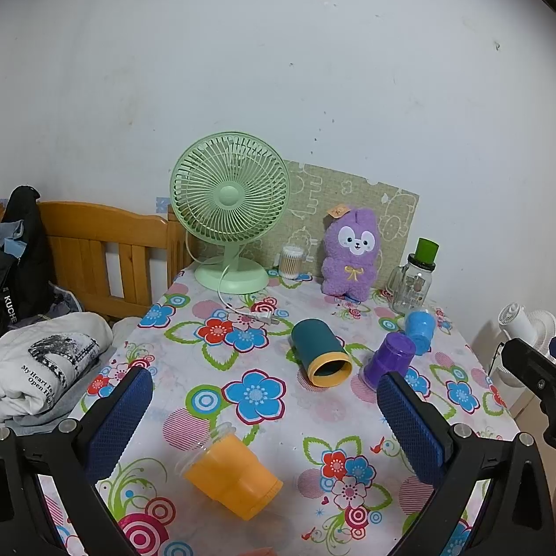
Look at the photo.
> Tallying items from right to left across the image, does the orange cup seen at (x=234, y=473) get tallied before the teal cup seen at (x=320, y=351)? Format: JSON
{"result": "no"}
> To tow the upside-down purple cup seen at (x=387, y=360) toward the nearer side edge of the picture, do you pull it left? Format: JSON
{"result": "no"}
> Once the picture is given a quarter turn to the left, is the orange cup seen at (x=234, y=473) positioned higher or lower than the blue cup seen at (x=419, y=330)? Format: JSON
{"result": "lower"}
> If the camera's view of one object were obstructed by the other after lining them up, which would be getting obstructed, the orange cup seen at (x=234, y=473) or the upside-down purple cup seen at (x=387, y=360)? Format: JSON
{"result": "the upside-down purple cup"}
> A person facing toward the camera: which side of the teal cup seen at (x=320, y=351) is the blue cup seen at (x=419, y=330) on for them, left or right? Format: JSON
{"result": "left"}
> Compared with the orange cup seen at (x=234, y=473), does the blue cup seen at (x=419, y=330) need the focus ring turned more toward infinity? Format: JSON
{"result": "yes"}
